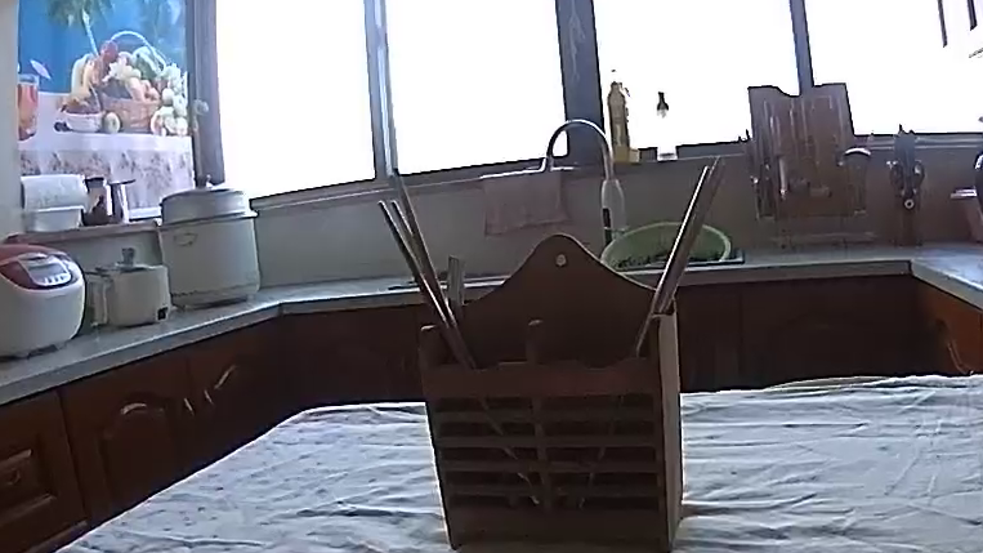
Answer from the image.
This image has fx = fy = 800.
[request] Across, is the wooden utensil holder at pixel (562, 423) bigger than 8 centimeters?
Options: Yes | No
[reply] Yes
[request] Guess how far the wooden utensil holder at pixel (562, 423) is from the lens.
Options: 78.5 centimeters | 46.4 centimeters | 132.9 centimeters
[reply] 46.4 centimeters
